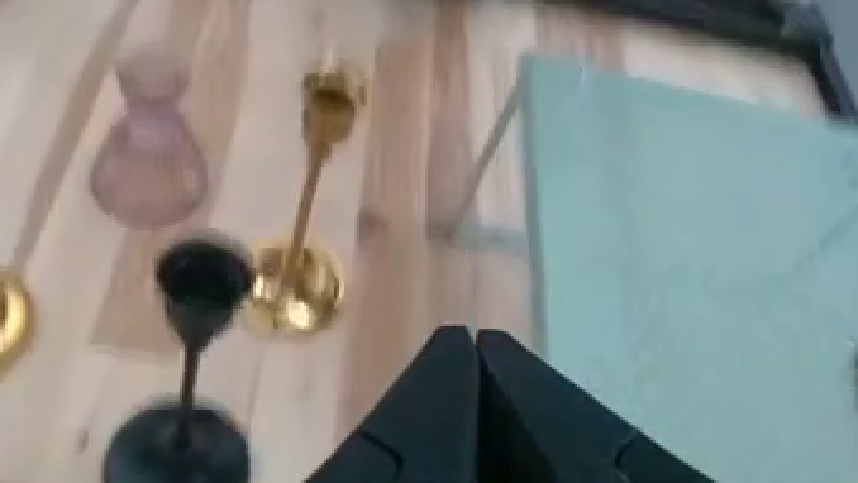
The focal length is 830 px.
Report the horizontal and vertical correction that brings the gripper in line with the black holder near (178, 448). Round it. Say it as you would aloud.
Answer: eleven centimetres left / eighteen centimetres down
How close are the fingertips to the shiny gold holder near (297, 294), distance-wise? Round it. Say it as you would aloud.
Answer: thirty-seven centimetres
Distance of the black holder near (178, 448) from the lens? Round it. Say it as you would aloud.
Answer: thirty-eight centimetres
